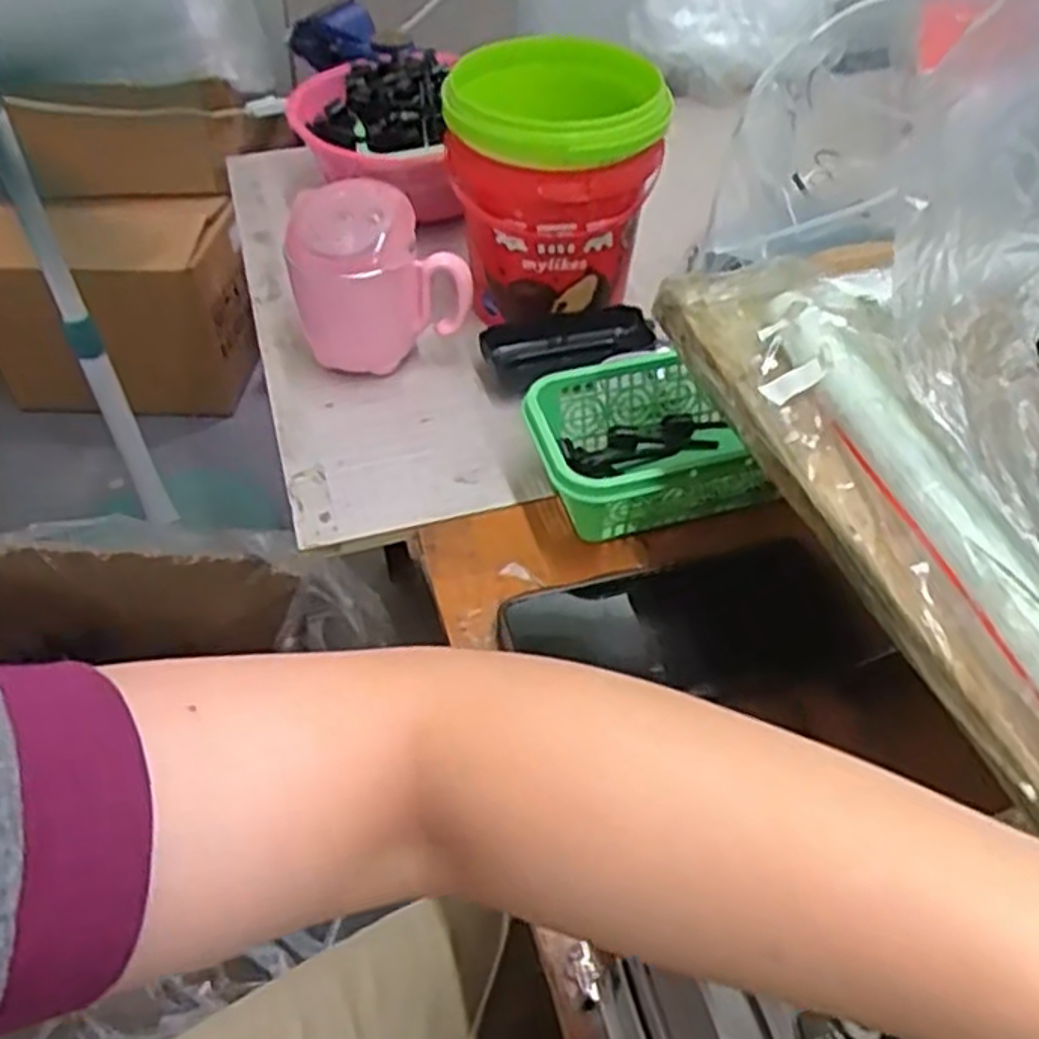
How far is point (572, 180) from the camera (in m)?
0.526
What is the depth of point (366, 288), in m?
0.537
